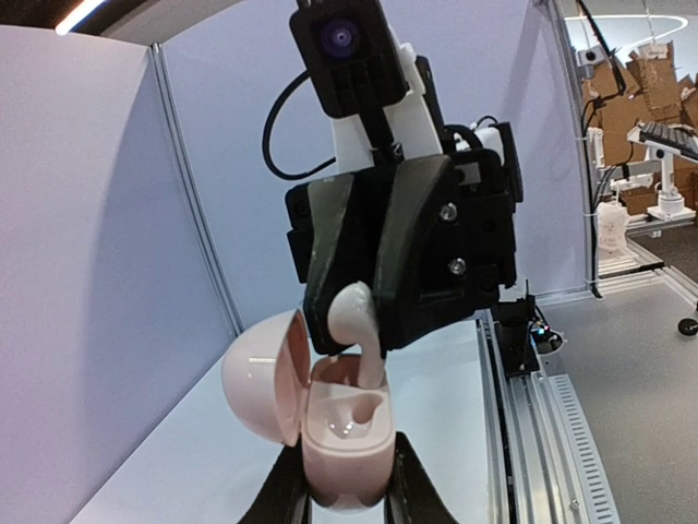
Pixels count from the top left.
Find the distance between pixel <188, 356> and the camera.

around 89.4 centimeters

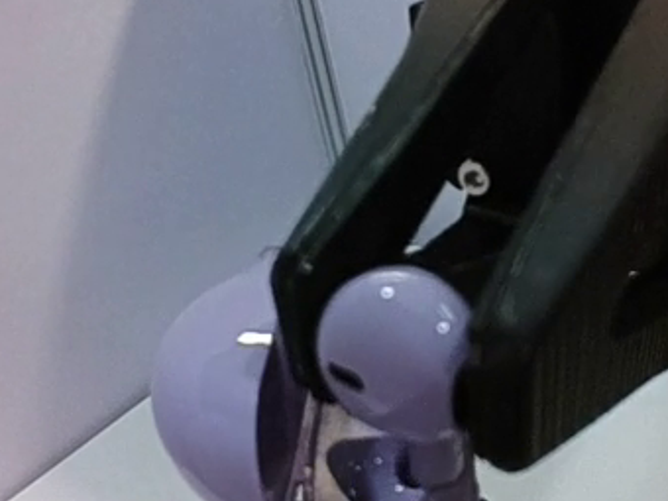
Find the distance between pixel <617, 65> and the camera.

around 6.3 centimeters

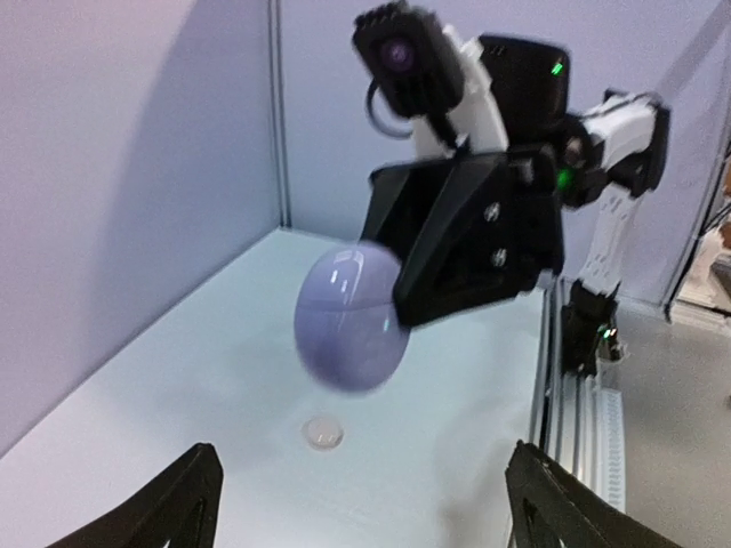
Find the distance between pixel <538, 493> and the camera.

around 7.8 centimeters

